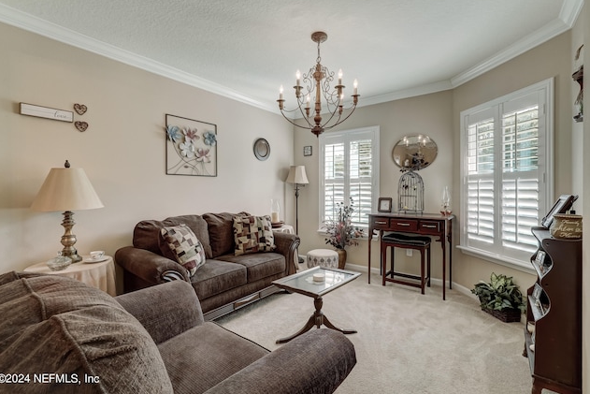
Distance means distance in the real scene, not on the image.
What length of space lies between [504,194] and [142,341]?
3.30 m

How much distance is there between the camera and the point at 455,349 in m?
2.22

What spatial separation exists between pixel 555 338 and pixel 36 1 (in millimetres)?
4084

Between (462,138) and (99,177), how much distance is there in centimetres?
400

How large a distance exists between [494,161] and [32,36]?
443 cm

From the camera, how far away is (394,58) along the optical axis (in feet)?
9.68

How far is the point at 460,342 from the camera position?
2314 millimetres

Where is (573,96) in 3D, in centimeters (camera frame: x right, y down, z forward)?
(222, -80, 221)

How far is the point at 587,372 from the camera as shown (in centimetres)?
135

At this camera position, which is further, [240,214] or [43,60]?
[240,214]

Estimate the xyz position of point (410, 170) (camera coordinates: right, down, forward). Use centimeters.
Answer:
(159, -36, 386)

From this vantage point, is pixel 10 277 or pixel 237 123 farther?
pixel 237 123

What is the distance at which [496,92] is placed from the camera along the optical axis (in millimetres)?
2939

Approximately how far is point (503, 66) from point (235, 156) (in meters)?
3.32

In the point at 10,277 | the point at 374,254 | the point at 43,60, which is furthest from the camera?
the point at 374,254

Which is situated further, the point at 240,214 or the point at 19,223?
the point at 240,214

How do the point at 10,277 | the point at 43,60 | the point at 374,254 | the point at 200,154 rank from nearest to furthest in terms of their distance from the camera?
the point at 10,277
the point at 43,60
the point at 200,154
the point at 374,254

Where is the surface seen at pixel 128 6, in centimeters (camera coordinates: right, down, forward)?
(-125, -144, 210)

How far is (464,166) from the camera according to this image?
11.0 ft

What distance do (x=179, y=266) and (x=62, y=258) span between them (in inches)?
34.2

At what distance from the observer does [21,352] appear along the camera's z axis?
0.62 m

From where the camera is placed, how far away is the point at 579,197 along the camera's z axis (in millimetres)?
2041

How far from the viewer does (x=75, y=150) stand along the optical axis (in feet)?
8.34
